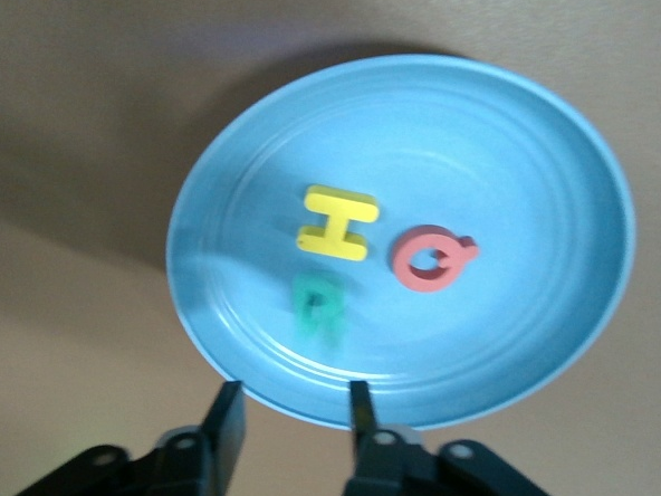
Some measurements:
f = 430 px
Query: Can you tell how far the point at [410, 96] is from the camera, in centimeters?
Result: Estimated at 15.8 centimetres.
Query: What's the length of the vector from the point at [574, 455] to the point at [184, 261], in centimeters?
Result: approx 28.6 centimetres
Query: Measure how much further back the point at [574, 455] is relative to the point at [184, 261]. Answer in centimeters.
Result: That's about 10.7 centimetres.
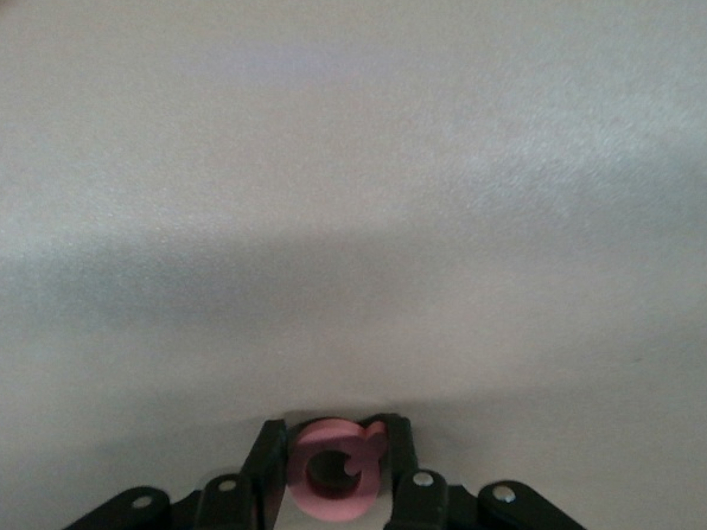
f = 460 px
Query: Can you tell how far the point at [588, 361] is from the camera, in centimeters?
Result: Estimated at 15.1 centimetres.
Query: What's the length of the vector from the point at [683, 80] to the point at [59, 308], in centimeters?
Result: approx 21.9 centimetres
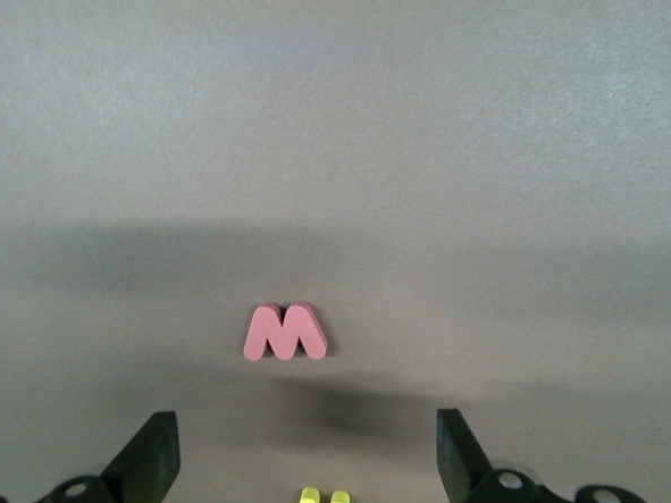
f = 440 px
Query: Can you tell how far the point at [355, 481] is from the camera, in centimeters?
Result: Estimated at 20.3 centimetres.
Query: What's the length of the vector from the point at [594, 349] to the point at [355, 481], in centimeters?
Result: approx 12.1 centimetres
